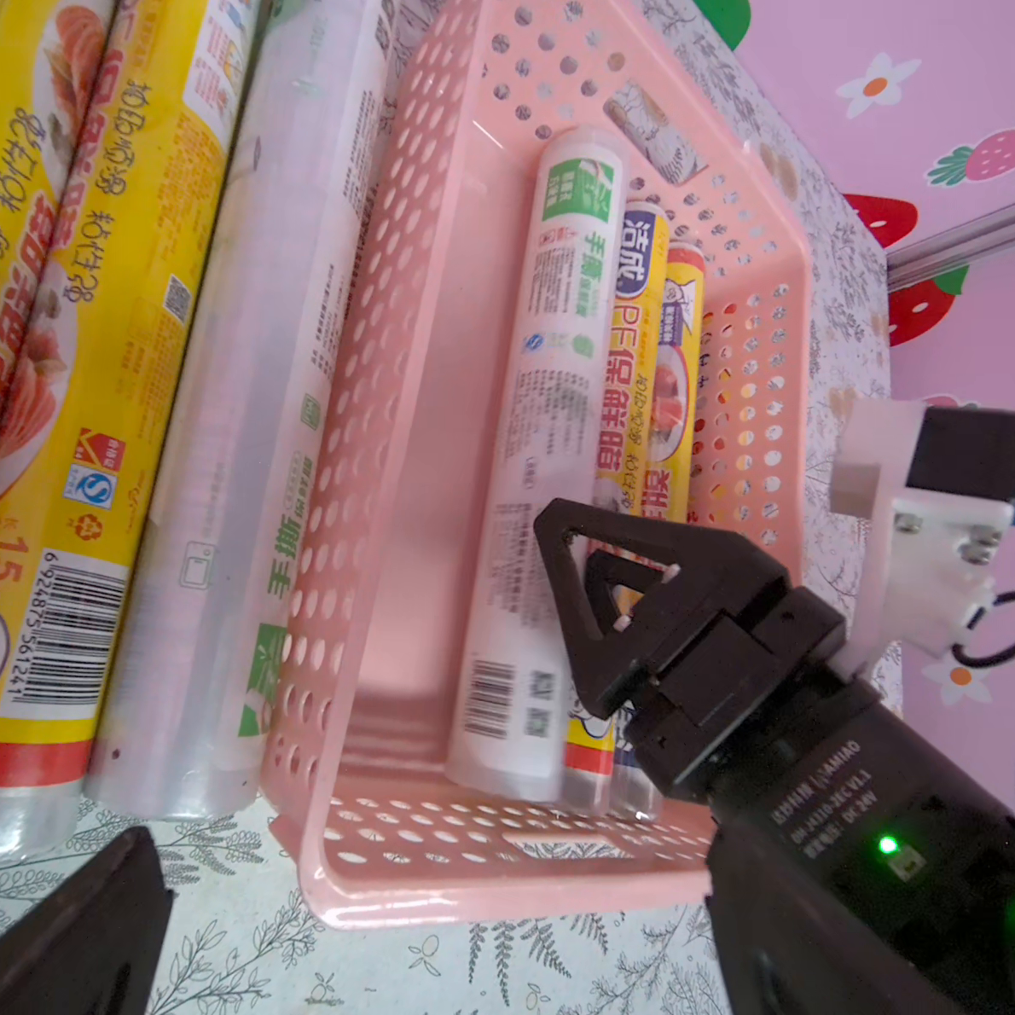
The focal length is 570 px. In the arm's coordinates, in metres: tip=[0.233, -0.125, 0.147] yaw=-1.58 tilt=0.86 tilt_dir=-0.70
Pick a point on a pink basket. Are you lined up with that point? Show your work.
Pink basket: at (410, 849)
Where the gripper would land if lowered vertically: (307, 771)
Gap right in the image ≈ 0.040 m
Gap up in the image ≈ -0.031 m
Image right, in the arm's axes = (cos(yaw), sin(yaw)) = (cos(-1.58), sin(-1.58)) = (-0.009, -1.000)
Image up, in the arm's axes = (-sin(yaw), cos(yaw)) = (1.000, -0.009)
Move = gap right × image right + gap up × image up = 0.040 × (-0.009, -1.000) + (-0.031) × (1.000, -0.009) = (-0.031, -0.040) m
Goal = tip + move = (0.233, -0.125) + (-0.031, -0.040) = (0.202, -0.165) m
Length of the move = √((-0.031)² + (-0.040)²) = 0.051 m
Lined up (within 0.02 m)? 0.051 ≥ 0.02, so no
